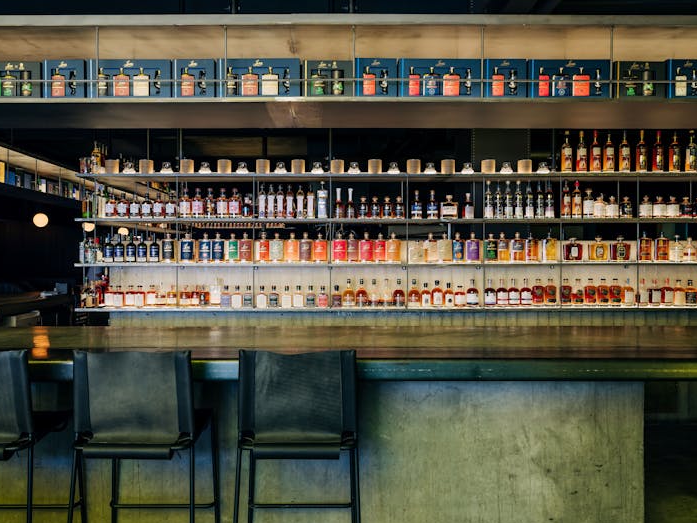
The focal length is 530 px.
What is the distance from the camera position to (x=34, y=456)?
7.89 ft

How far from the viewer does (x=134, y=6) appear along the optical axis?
5.38m

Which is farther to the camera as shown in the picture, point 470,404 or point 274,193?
point 274,193

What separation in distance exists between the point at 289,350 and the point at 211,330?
0.78 meters

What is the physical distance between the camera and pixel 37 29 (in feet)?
12.0

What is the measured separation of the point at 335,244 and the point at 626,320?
8.79 feet

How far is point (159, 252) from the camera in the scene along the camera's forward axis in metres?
4.66

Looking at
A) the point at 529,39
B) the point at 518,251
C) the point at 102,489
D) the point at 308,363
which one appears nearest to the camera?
the point at 308,363

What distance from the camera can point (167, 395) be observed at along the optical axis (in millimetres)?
1874

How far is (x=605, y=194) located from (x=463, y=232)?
1.38 m

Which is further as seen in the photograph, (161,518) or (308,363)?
(161,518)

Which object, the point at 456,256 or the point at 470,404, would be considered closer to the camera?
the point at 470,404

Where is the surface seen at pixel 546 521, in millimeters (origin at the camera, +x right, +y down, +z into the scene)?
(883, 1160, 2383)

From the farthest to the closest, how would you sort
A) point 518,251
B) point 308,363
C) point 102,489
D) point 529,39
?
point 518,251 → point 529,39 → point 102,489 → point 308,363

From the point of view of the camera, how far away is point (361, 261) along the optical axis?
462 cm

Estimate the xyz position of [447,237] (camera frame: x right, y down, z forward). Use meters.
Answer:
(0.91, -0.22, 4.94)

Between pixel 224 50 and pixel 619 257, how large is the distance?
3.69m

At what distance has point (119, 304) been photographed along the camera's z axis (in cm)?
466

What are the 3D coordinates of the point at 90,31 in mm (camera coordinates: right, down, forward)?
(-1793, -1597, 3693)

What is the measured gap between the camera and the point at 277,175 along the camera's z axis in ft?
15.1

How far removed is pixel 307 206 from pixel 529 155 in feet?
6.96

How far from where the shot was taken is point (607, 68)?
12.9 feet

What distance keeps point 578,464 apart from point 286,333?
1477 mm
